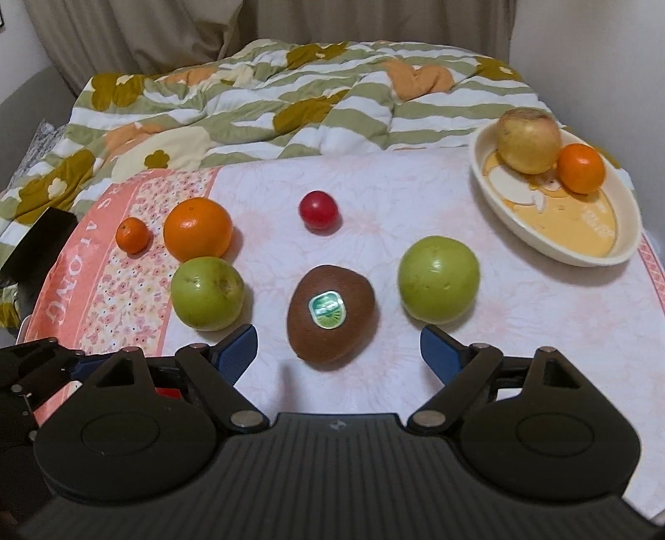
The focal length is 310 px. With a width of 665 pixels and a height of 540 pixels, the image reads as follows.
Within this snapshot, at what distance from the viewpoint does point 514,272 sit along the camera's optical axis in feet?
0.71

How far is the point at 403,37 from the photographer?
3.616 feet

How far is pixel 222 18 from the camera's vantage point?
0.87 m

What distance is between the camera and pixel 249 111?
719mm

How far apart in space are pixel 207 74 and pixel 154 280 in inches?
36.58

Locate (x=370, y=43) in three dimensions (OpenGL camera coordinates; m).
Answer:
(0.127, 0.817, -0.990)

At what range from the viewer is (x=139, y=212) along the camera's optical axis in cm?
29.9

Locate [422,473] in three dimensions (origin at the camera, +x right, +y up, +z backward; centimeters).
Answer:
(1.4, -3.7, -4.1)

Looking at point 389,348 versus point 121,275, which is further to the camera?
point 121,275

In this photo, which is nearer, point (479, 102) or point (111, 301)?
point (111, 301)

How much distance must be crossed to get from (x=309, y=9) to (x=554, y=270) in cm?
135.8

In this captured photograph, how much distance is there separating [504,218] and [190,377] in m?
0.23

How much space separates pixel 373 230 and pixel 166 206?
0.723ft

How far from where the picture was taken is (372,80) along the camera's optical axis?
2.269 ft

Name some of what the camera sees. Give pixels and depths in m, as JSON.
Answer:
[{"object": "green-striped floral quilt", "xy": [291, 104], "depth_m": 0.724}]

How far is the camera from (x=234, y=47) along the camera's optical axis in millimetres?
1055

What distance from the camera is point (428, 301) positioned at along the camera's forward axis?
17.7 centimetres
